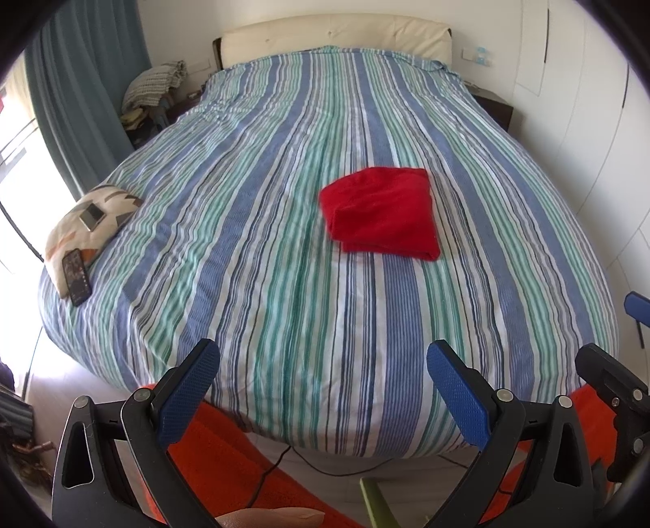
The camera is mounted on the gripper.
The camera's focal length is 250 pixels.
how far is the striped cover at (284,284) from point (153,347) in real life
252 mm.
